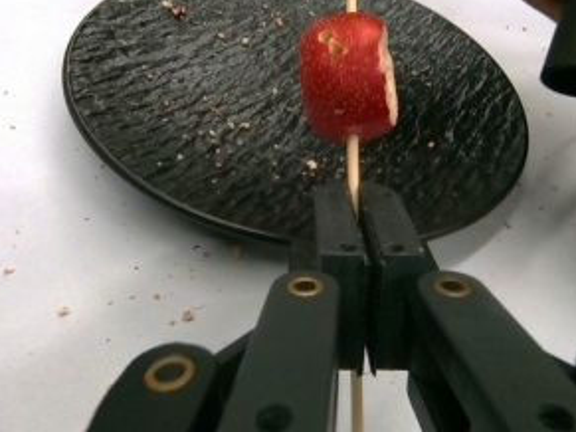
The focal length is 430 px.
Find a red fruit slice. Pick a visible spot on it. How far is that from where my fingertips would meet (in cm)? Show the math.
Where the fingertips would meet: at (345, 223), depth ≈ 11.4 cm
Red fruit slice: at (347, 82), depth ≈ 9.2 cm
Ahead = object depth - fingertip depth = 9.2 - 11.4 = -2.2 cm
Right of the fingertips ≈ -0.1 cm
Down from the fingertips ≈ -3.1 cm
Total distance = √(ahead² + right² + down²) = √((-2.2)² + (-0.1)² + (-3.1)²) = 3.8 cm
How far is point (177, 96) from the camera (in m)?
0.186
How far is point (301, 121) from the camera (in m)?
0.193
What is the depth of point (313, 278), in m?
0.074
